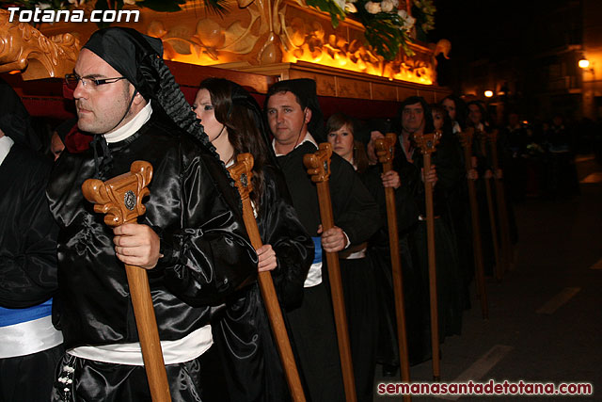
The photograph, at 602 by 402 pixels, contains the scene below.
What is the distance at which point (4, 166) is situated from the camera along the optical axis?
8.14ft

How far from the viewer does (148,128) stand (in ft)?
7.16

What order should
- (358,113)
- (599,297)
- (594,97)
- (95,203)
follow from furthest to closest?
(594,97), (599,297), (358,113), (95,203)

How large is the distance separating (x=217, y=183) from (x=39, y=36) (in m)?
0.82

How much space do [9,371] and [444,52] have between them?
25.0 ft

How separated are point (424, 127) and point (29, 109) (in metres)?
3.67

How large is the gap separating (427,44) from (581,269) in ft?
11.7

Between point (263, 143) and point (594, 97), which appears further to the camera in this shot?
point (594, 97)

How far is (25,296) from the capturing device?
7.72ft

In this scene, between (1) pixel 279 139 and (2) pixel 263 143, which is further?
(1) pixel 279 139

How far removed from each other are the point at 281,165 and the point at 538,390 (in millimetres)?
2513

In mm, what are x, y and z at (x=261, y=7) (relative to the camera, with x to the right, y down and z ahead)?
(-297, -1440, 4719)

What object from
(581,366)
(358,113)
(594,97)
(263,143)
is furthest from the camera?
(594,97)

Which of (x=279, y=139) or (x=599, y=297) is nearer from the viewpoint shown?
(x=279, y=139)

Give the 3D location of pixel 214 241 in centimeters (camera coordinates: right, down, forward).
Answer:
(-28, 13, 209)

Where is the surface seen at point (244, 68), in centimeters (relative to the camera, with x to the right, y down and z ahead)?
(-43, -100, 477)

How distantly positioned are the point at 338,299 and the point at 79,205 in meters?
1.62

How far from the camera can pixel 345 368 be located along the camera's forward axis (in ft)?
11.5

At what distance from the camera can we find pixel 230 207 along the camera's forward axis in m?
2.20

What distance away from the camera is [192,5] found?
15.4 feet

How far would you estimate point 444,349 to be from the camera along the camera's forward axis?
559cm

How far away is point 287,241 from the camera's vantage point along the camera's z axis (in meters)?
3.08

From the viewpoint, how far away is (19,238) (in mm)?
2434
